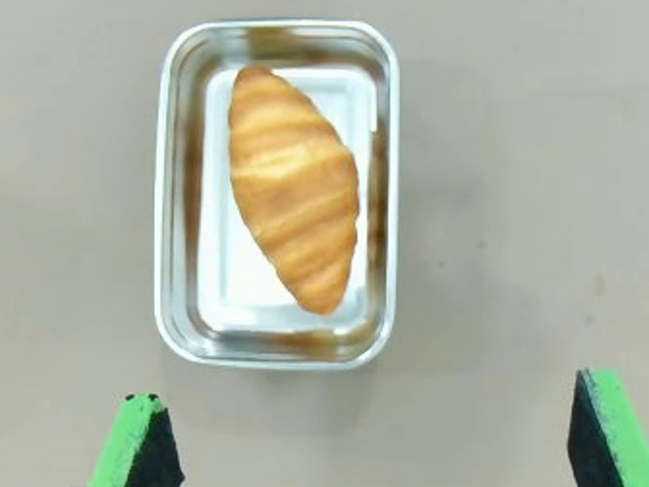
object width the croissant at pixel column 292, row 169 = 6.7 centimeters
